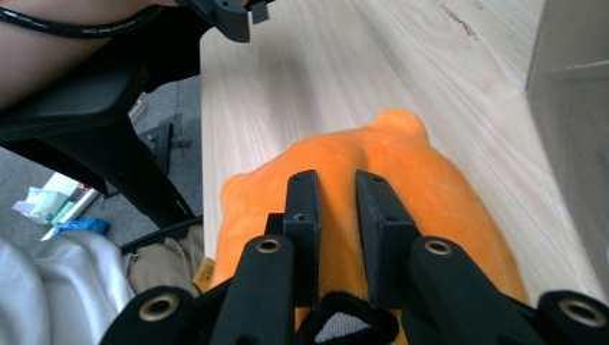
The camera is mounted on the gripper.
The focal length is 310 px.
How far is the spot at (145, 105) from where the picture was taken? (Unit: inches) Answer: 64.7 inches
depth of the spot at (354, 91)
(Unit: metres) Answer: 0.276 metres
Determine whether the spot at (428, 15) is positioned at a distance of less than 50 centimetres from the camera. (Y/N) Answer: Y
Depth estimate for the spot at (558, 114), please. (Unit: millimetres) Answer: 180 millimetres
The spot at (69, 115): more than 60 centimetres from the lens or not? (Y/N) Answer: N
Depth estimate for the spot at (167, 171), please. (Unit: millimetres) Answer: 1286 millimetres
